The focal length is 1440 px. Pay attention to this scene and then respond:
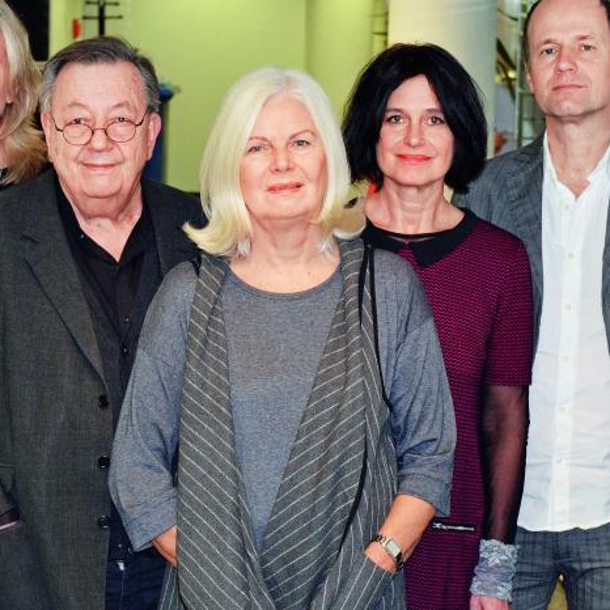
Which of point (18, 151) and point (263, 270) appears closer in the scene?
point (263, 270)

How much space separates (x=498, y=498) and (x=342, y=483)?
45cm

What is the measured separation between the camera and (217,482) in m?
2.31

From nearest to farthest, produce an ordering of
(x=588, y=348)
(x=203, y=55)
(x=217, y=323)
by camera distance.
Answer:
(x=217, y=323), (x=588, y=348), (x=203, y=55)

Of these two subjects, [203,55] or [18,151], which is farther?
[203,55]

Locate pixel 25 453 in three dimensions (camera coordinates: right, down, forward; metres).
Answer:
(-0.49, 0.26, 2.52)

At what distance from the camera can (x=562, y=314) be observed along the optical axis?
282 centimetres

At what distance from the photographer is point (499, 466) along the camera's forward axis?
2647 millimetres

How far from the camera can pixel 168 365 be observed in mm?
2411

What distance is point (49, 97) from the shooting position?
2.64m

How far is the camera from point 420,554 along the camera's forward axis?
2.61 metres

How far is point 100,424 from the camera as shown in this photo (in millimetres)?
2516

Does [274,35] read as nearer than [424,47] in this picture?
No

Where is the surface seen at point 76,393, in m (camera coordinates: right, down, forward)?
(-0.40, 0.15, 2.52)

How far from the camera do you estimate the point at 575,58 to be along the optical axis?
2.88 metres

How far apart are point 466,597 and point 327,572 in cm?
42

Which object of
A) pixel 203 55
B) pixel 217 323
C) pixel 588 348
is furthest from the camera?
pixel 203 55

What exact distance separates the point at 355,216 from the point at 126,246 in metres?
0.44

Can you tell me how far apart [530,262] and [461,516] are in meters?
0.55

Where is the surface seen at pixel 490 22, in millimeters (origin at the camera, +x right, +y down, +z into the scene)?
(1003, -1528, 7861)

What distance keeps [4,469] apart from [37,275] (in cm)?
35

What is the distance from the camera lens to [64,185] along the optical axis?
2657 millimetres

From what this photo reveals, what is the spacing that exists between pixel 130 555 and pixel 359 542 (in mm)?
465
